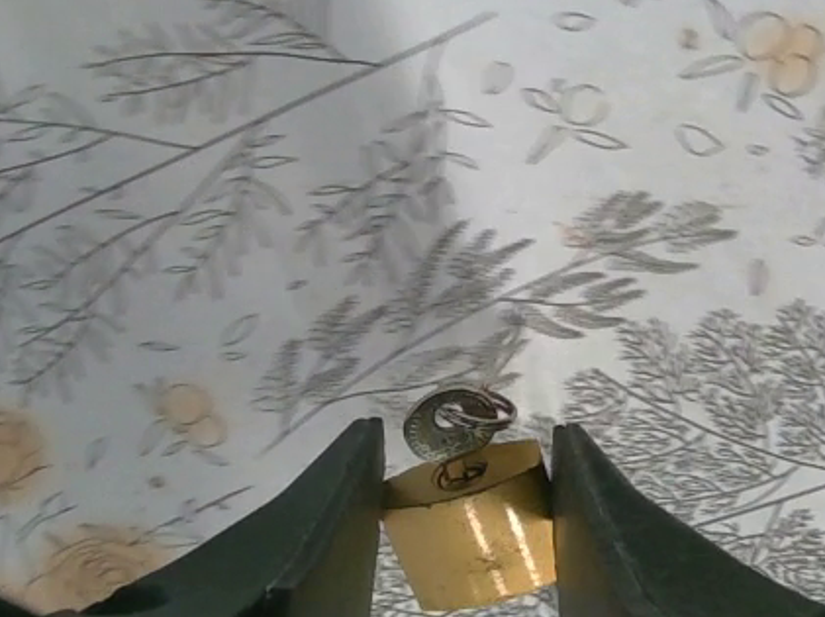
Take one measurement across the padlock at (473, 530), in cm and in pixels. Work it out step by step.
Actual size ≈ 2.6 cm
Edge pixels: (455, 458), (491, 602)
Size in the image = √((491 − 455)² + (602 − 458)²) = 148 px
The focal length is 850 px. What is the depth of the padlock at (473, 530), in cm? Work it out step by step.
Depth = focal length × actual size / size in the image = 850 × 2.6 / 148 = 14.9 cm
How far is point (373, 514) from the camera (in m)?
0.127
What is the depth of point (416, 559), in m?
0.146
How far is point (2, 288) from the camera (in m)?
0.177
